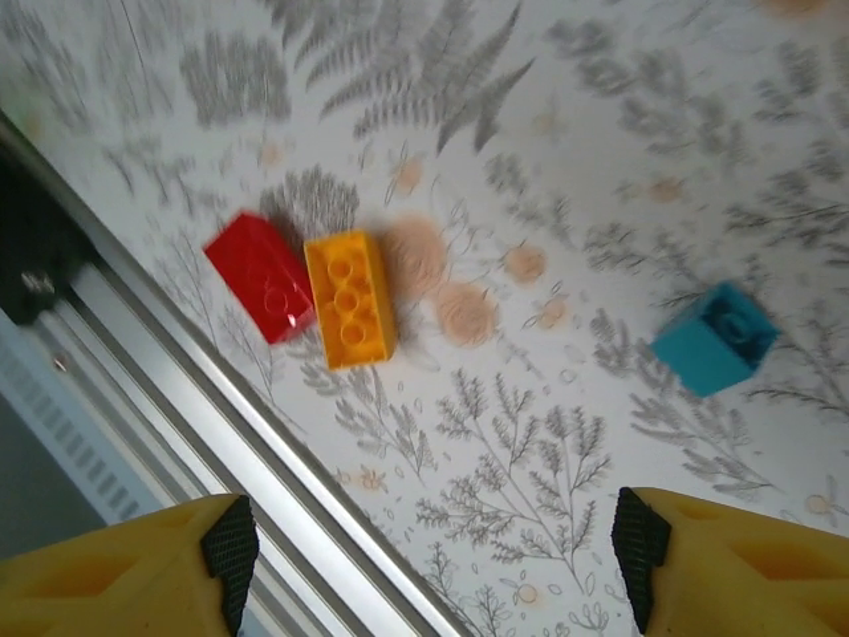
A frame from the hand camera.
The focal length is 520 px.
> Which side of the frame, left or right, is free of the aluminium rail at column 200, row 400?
right
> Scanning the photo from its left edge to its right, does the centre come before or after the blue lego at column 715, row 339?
before
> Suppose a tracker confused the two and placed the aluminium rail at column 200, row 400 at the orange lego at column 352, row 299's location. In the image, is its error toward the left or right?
right
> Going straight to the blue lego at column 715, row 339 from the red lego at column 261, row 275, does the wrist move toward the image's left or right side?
right
